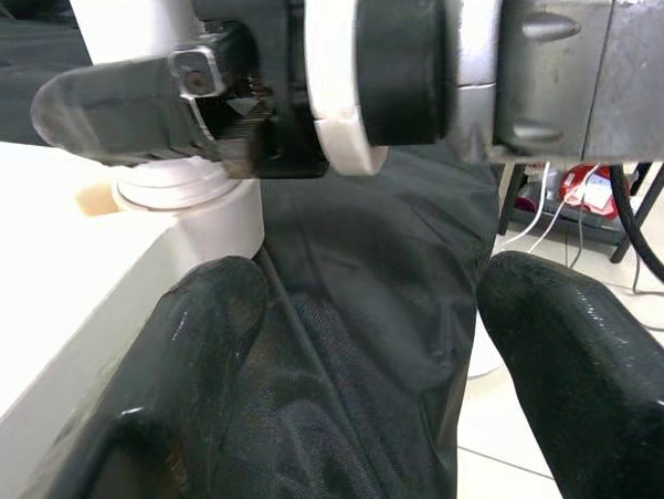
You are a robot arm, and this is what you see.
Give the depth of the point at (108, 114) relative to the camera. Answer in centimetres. 11.1 cm
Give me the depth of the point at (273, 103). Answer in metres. 0.105 m
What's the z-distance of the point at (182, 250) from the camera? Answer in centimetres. 14.8 cm
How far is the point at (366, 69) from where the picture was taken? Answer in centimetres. 9.5 cm
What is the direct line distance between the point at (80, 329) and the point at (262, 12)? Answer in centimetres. 8.4 cm
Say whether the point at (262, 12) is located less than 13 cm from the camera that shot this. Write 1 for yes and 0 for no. 1
